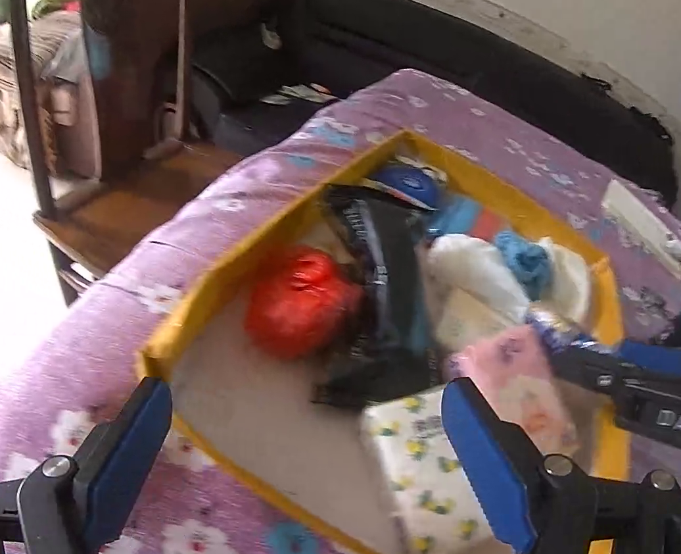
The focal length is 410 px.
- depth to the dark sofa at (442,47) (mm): 1378
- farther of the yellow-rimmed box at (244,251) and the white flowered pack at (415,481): yellow-rimmed box
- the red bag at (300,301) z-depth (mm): 183
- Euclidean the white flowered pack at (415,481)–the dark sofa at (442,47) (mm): 1618
